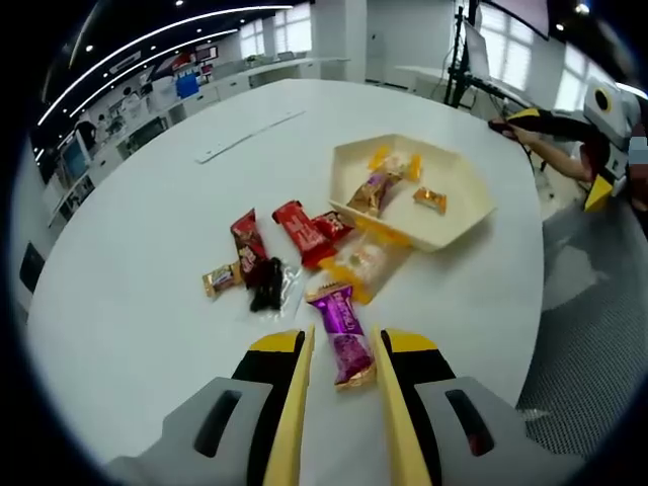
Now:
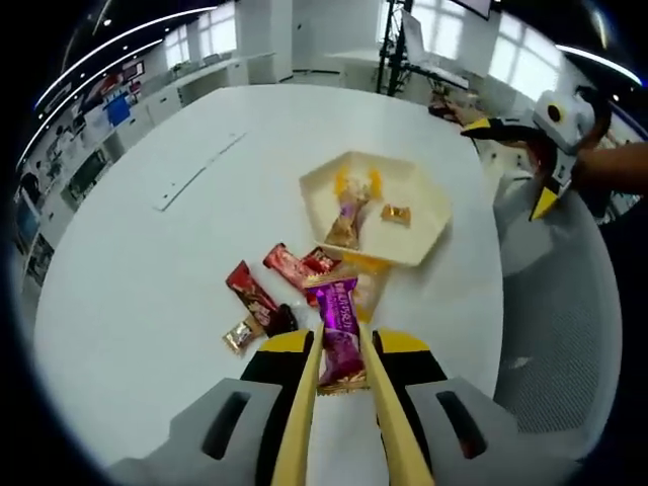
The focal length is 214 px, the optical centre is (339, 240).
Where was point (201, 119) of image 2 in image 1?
[263, 100]
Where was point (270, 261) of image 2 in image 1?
[280, 215]
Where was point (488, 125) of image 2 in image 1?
[537, 114]
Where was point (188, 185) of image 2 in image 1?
[232, 147]
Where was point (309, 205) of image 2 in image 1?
[338, 173]
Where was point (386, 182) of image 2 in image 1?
[426, 168]
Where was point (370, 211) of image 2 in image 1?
[402, 189]
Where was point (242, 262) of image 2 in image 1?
[252, 210]
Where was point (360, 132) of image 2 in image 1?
[413, 127]
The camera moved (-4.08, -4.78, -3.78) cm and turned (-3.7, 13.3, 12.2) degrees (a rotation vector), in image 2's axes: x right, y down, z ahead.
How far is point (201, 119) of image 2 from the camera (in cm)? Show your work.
Match in image 1: (263, 100)
Lens distortion: too large to triangulate
Estimated depth ~ 53.2 cm
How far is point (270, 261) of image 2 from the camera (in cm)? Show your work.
Match in image 1: (280, 215)
Lens distortion: small
Without the rotation = (280, 215) rotated by (3.7, -13.3, -12.2) degrees = (215, 218)
Disparity in x = 215 - 270 = -55 px
Pixels from centre = 215 - 339 = -124 px
Depth = (focal length * move right - pixels from centre * move ahead) / disparity = (214 * (-4.08) - (-124) * (-3.78)) / (-55) = (-873.12 - 468.72) / (-55) = -1341.84 / (-55) = 24.4 cm
